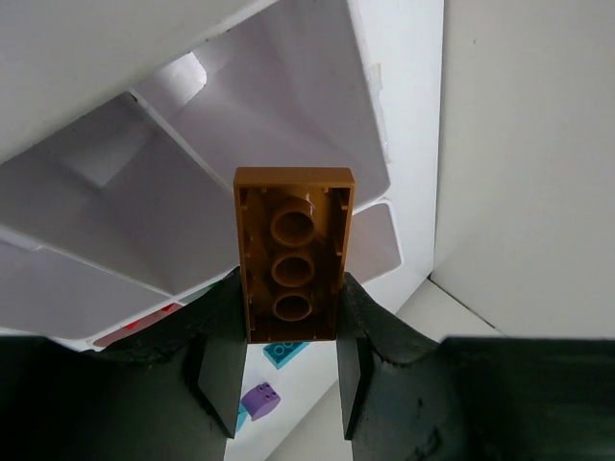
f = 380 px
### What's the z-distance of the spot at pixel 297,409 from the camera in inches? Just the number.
34

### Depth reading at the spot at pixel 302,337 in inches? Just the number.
5

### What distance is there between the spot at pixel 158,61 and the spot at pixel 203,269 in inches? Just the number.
4

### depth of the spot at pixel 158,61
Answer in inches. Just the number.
3

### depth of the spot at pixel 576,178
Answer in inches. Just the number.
15

